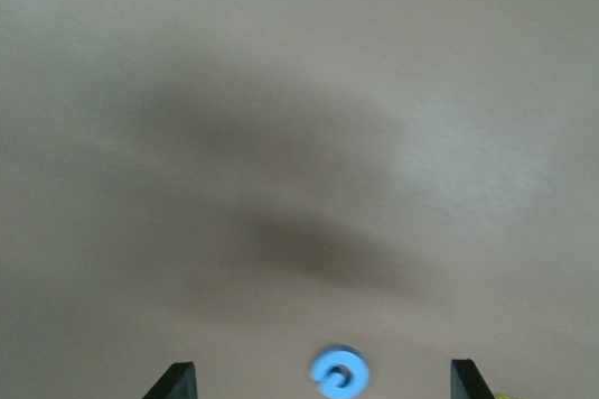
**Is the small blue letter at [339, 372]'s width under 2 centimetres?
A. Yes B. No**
B. No

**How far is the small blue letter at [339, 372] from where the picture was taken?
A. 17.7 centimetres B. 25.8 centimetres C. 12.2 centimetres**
B. 25.8 centimetres

